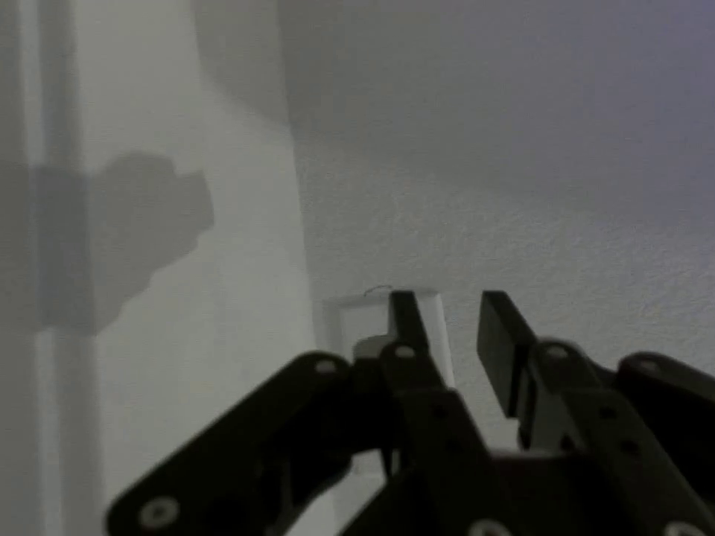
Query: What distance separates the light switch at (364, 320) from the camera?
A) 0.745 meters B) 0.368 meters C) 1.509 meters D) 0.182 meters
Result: B)
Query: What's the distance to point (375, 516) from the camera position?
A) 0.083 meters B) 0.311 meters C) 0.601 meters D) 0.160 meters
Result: A)
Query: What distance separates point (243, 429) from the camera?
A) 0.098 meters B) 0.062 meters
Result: A)
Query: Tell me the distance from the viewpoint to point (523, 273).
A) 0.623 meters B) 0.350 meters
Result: B)
